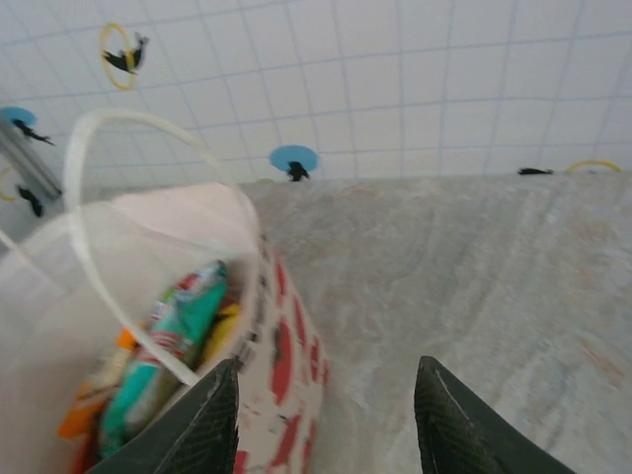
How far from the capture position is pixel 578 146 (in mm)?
563

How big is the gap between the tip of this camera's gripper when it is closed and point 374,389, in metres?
0.341

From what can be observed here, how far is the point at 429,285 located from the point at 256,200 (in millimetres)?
333

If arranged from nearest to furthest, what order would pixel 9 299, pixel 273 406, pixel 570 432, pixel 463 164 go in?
1. pixel 273 406
2. pixel 9 299
3. pixel 570 432
4. pixel 463 164

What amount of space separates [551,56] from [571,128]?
0.116 meters

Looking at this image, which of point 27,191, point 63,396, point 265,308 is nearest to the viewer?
point 265,308

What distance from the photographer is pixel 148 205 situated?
0.934ft

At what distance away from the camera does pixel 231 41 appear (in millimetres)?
550

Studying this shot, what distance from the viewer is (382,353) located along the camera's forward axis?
433 mm

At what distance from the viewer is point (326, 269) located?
1.751 ft

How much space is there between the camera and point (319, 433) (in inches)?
15.28

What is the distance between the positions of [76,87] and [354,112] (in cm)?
47.9

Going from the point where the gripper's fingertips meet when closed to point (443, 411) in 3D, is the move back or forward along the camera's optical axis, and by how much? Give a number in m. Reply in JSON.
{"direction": "back", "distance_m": 0.023}

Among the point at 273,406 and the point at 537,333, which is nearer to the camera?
the point at 273,406

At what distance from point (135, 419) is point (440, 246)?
41.3 cm

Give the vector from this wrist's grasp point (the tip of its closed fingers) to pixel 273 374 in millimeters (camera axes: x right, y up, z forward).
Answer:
(-30, -46, 133)

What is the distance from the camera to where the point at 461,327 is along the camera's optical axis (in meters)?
0.436

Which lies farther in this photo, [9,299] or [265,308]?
[9,299]

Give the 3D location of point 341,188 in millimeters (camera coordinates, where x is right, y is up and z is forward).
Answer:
(36, 83, 648)

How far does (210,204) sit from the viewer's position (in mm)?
271

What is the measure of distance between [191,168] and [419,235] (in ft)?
1.490

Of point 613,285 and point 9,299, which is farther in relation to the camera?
point 613,285

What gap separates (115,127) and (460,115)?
0.601 m

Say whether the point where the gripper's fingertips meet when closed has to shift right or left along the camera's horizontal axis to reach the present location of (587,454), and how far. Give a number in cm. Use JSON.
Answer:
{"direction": "right", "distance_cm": 23.0}

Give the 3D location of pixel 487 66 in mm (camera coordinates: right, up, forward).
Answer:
(222, 226, 507)

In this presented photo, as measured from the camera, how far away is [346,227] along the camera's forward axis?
0.582 m

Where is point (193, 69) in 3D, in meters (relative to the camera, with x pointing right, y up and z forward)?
(-0.196, 0.259, 0.592)
